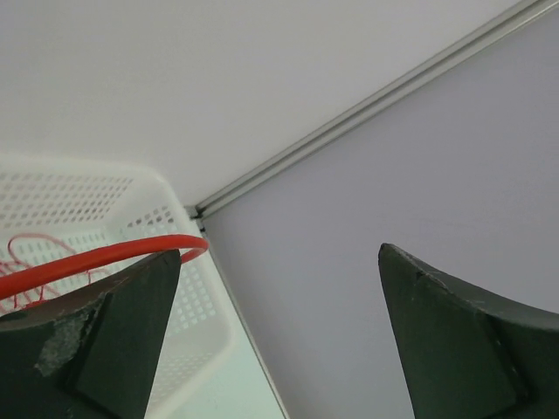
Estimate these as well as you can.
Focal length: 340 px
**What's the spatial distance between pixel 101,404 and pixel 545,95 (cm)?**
66.0

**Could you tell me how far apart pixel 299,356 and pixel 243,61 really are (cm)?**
56.2

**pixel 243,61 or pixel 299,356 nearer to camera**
pixel 243,61

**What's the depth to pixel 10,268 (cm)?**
33.9

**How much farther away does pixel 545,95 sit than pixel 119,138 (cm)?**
16.2

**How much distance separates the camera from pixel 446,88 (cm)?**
56.4

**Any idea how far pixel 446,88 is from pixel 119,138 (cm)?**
50.8

